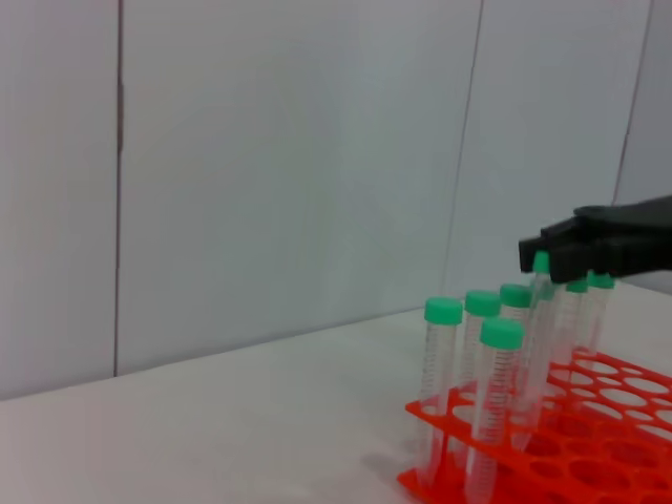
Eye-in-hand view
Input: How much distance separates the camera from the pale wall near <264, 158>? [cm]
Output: 54.5
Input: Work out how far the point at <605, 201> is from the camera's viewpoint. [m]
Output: 0.953
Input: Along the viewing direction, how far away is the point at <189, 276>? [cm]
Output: 53.0
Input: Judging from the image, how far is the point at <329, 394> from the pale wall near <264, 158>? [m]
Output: 0.205
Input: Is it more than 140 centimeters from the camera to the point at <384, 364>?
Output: No
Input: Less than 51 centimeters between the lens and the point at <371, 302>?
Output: No
